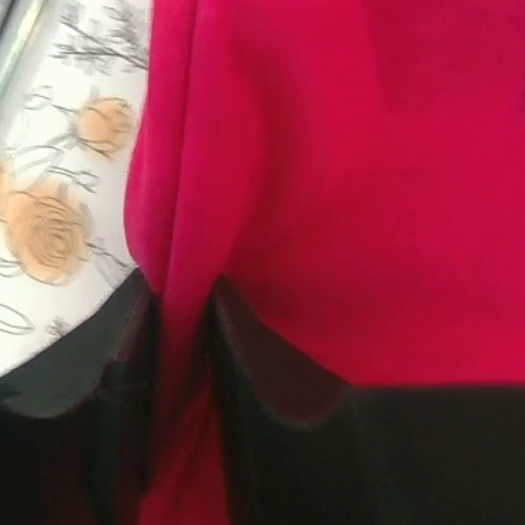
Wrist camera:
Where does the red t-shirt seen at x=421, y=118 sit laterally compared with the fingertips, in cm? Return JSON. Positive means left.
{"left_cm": -6}
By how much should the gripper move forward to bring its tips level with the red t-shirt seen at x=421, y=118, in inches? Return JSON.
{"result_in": 1}
